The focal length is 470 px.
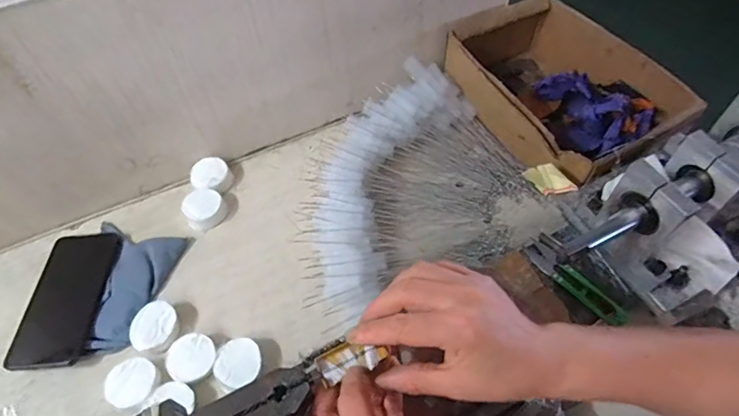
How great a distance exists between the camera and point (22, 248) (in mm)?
571

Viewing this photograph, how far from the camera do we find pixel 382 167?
0.581m

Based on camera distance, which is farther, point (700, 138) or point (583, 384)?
point (700, 138)

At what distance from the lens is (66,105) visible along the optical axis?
19.21 inches

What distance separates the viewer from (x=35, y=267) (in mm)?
545

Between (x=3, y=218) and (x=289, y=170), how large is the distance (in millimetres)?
339

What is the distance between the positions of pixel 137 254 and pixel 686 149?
57.6 cm

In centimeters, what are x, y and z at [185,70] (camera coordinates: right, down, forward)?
(-20.6, -15.4, 52.1)

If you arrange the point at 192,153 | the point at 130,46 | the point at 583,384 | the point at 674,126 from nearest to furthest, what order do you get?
the point at 583,384 → the point at 130,46 → the point at 674,126 → the point at 192,153

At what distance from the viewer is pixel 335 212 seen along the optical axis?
1.717 ft

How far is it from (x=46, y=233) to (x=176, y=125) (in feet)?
0.702

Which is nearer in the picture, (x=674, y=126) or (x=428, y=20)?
(x=674, y=126)

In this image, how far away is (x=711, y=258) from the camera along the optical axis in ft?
1.434

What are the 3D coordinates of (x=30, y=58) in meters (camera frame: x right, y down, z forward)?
(-0.323, -0.143, 0.444)

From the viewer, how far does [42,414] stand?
1.508ft

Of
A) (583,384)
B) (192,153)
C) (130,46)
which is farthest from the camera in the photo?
(192,153)

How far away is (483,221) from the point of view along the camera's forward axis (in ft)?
1.871

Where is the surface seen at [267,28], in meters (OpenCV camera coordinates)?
(-0.115, -0.203, 0.528)

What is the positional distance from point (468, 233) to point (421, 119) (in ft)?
0.540

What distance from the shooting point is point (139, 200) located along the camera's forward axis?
0.608m

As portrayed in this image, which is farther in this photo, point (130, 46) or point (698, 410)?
point (130, 46)

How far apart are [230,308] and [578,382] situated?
0.367 metres

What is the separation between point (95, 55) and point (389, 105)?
330 millimetres
